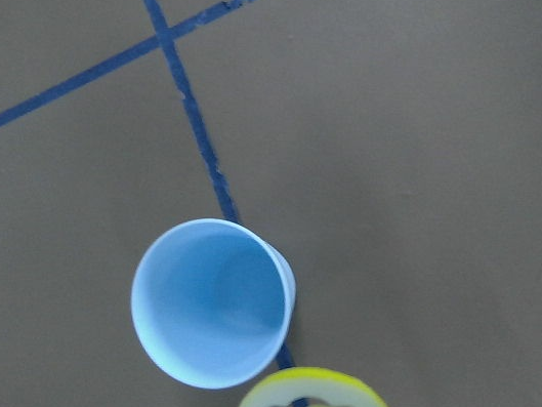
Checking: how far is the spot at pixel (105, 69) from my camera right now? about 33.7 cm
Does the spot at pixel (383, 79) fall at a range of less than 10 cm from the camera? no
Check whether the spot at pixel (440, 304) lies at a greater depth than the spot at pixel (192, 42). no
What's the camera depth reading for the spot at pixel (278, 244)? about 30.2 cm
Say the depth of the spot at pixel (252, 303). about 29.8 cm
